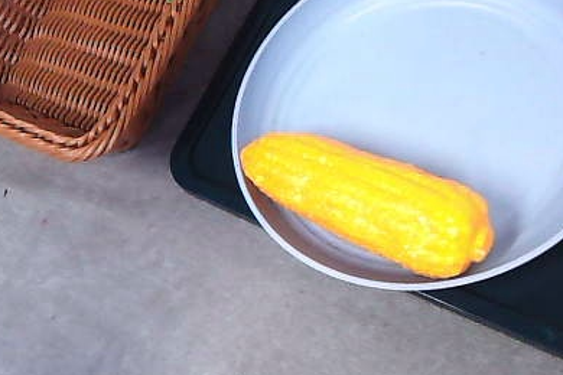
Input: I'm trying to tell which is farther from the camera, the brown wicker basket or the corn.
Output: the brown wicker basket
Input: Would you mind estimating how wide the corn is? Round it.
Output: 4 cm
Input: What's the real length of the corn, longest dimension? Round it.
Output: 13 cm
